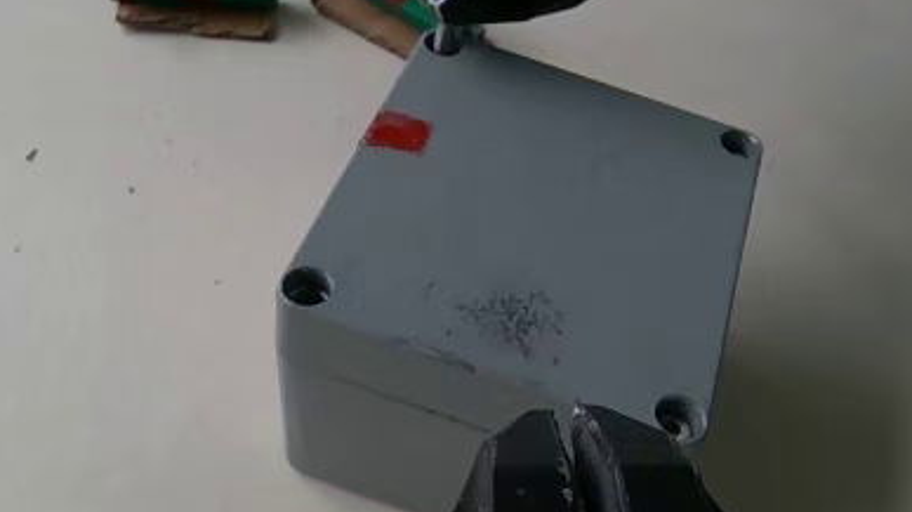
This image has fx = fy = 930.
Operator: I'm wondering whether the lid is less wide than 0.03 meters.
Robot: no
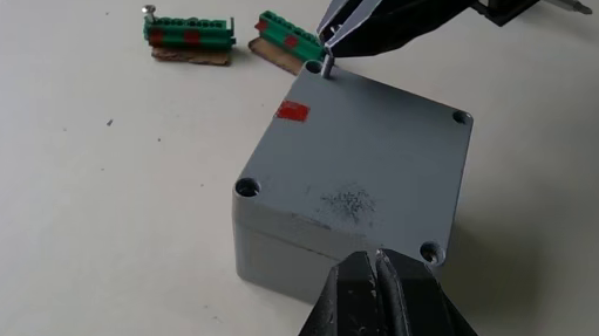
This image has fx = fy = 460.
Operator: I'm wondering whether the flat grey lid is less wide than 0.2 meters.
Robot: yes
